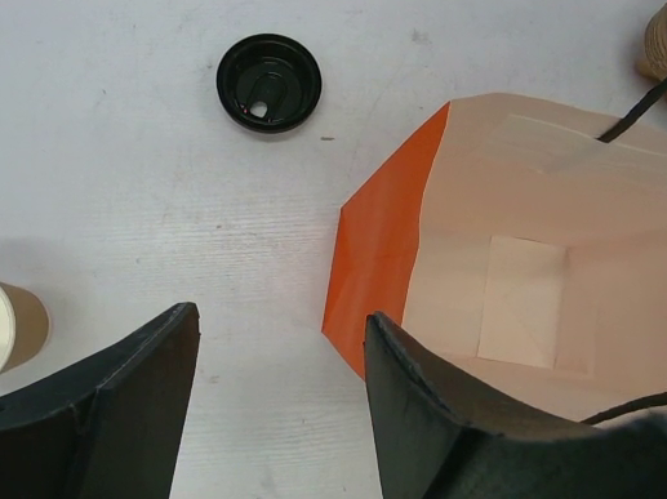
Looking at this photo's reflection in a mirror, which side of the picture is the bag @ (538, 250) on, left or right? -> Left.
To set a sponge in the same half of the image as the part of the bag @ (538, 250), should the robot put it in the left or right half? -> Right.
